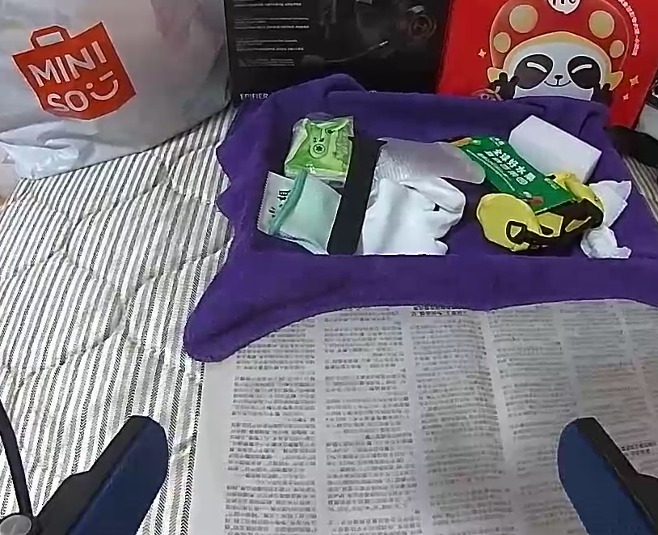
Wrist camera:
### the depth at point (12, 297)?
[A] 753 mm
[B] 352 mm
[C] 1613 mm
[B]

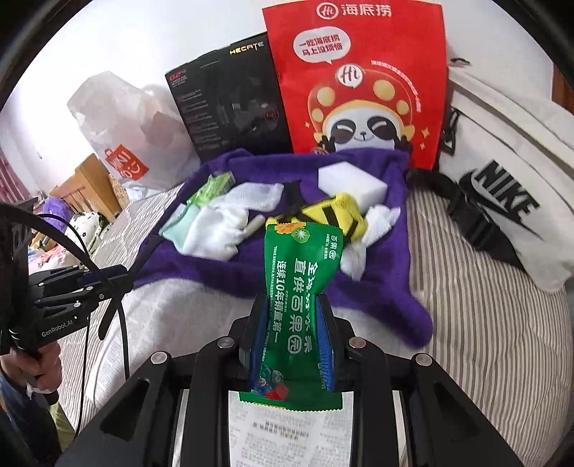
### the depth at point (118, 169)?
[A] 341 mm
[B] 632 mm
[A]

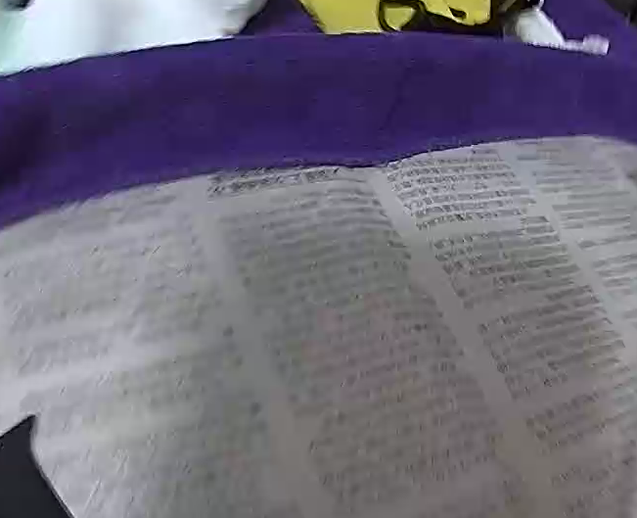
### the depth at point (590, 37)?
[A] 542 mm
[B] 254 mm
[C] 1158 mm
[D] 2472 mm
[B]

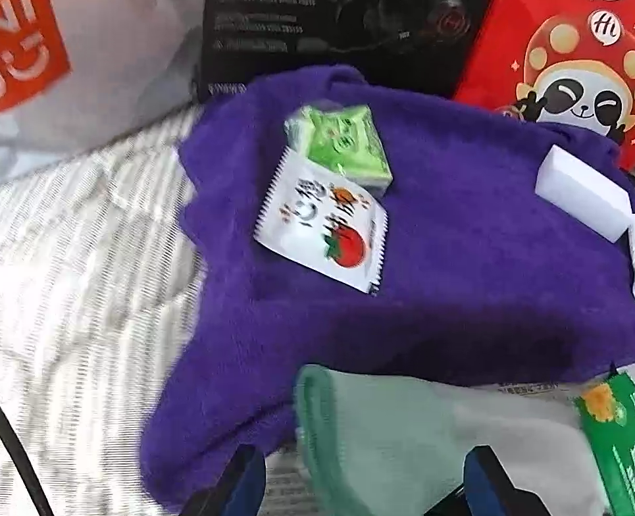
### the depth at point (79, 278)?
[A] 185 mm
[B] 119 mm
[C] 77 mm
[A]

